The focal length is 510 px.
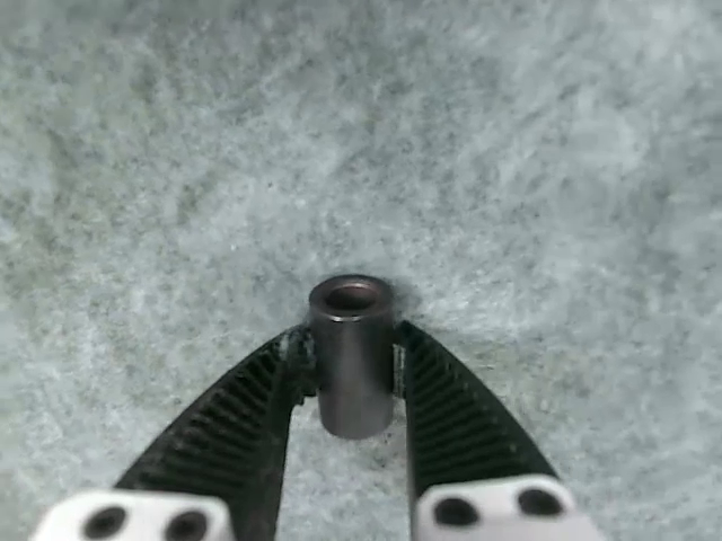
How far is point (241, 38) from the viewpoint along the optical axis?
0.091 m

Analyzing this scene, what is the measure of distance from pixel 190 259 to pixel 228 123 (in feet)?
0.105

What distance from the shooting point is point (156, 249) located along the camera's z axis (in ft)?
0.366

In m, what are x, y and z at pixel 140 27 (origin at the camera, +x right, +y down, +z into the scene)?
(-0.038, -0.041, 0.091)

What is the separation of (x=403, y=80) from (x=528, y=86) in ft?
0.073

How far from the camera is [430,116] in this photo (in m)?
0.095

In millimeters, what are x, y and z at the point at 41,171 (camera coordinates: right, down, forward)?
(-63, -18, 104)

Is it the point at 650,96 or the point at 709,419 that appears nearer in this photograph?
the point at 650,96

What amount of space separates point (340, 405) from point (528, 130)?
6.9cm

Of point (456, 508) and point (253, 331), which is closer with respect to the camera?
point (456, 508)

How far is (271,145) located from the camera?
9.9 centimetres

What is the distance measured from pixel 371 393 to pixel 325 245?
0.112 feet

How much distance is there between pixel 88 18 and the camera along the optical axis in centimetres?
9.0

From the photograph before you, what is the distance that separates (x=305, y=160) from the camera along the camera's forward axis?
10.0cm

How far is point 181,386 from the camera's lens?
5.03 inches

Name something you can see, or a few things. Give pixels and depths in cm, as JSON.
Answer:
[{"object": "sleeve", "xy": [352, 361], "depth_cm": 10.6}]

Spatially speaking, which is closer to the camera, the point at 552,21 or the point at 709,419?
the point at 552,21

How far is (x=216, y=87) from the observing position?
95 millimetres
